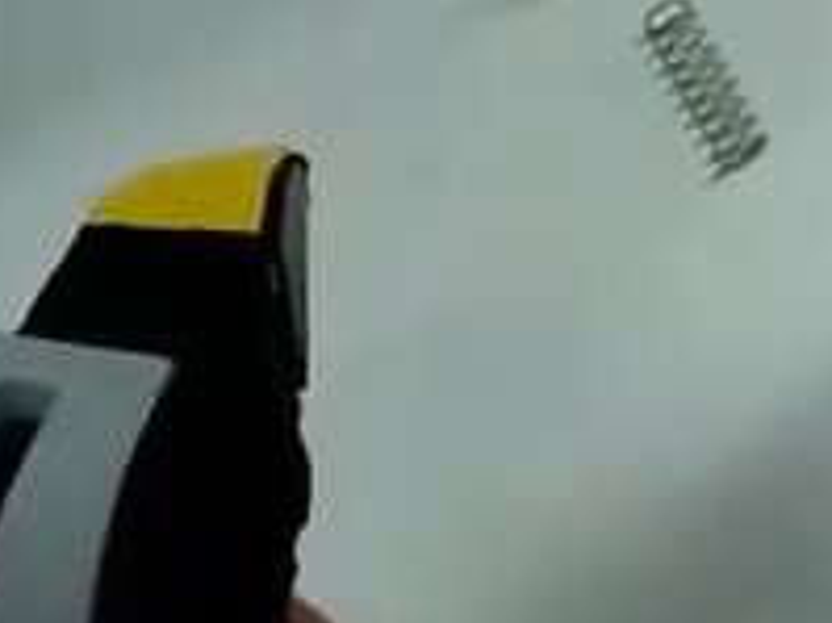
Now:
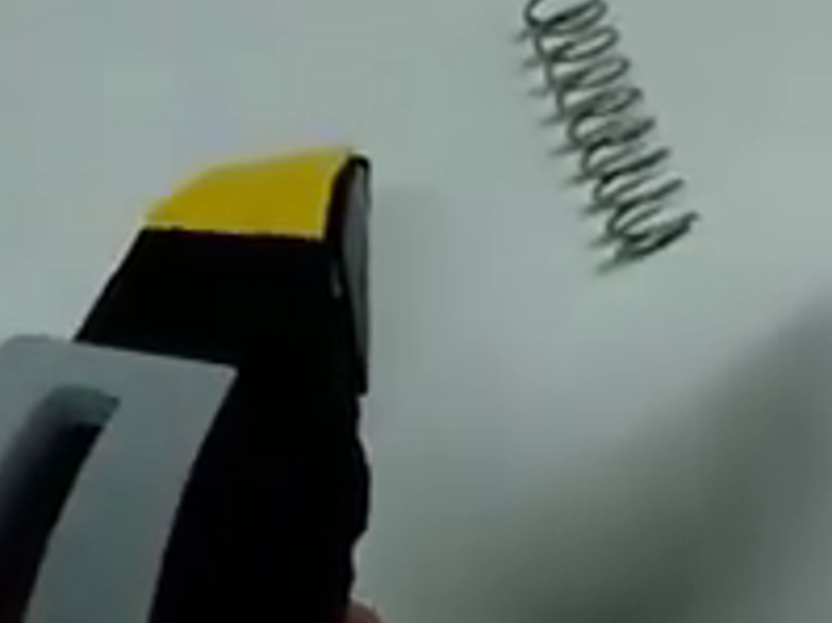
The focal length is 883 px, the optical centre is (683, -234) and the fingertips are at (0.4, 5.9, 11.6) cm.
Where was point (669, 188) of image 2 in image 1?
[749, 121]
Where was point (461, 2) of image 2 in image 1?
[597, 31]
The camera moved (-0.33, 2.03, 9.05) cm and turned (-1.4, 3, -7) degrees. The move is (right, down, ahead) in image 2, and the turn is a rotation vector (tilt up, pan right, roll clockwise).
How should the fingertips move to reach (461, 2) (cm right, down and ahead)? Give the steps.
In image 1: (597, 31)
Lens distortion: too large to triangulate
Depth ≈ 16.7 cm
Right of the camera ≈ -4.4 cm
Down from the camera ≈ 4.7 cm
Offset = (right, down, depth) − fingertips = (-4.4, 4.7, 16.7) − (0.4, 5.9, 11.6) = (-4.8, -1.2, 5.1) cm
Between the fingers? no
